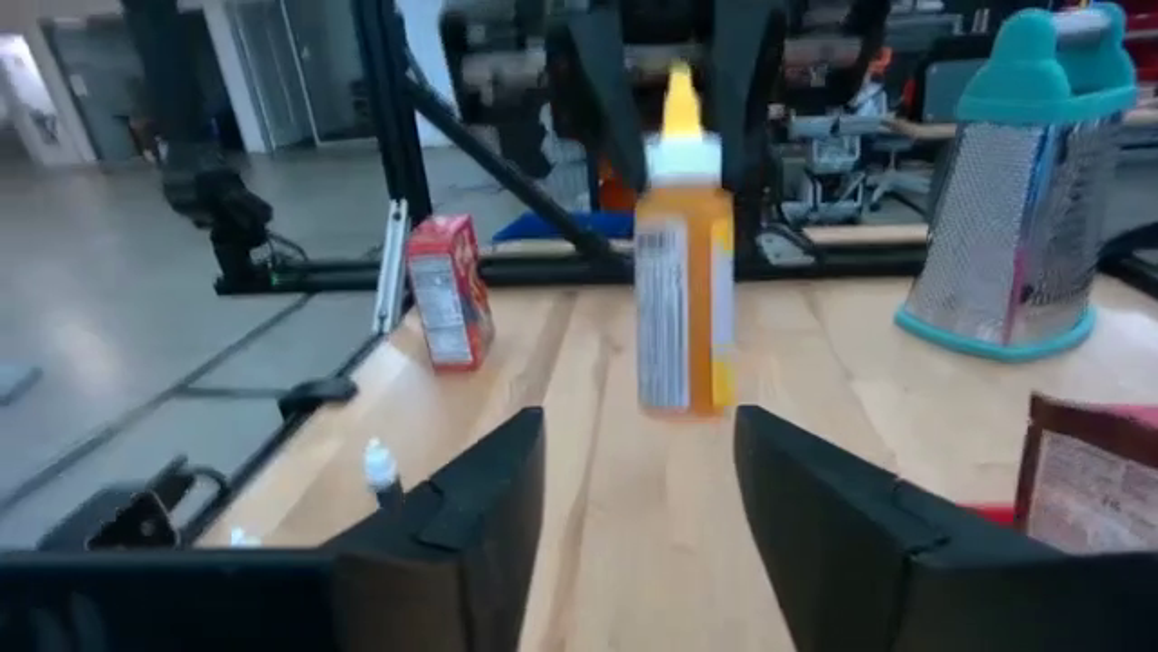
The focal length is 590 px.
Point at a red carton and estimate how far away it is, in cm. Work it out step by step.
Position in the image: (447, 287)
Endpoints: (434, 216), (464, 370)
Span in pixels = sqrt((464 - 434)^2 + (370 - 216)^2) = 157 px
Actual span ≈ 13.4 cm
Distance = focal length * actual span / span in pixels = 590 * 13.4 / 157 = 50.4 cm
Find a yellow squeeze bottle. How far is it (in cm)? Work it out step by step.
Position in the image: (684, 279)
Endpoints: (684, 66), (684, 412)
Span in pixels = 412 - 66 = 346 px
Actual span ≈ 12.3 cm
Distance = focal length * actual span / span in pixels = 590 * 12.3 / 346 = 21.0 cm
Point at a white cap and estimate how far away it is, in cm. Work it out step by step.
Position in the image: (380, 464)
Endpoints: (380, 442), (380, 488)
Span in pixels = 488 - 442 = 46 px
Actual span ≈ 2.6 cm
Distance = focal length * actual span / span in pixels = 590 * 2.6 / 46 = 33.3 cm
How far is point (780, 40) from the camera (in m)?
0.229
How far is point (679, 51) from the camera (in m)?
0.248
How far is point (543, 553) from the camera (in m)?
0.321
